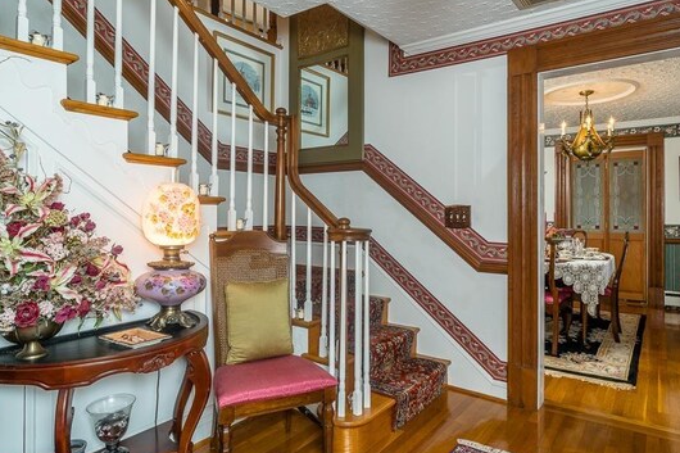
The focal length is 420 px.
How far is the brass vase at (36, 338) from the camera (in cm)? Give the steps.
Endpoints: (4, 338), (63, 325)
True span ≈ 20.9 cm
Span in pixels = √((63 - 4)² + (338 - 325)²) = 60 px
Distance = focal length · true span / span in pixels = 420 · 20.9 / 60 = 146.3 cm
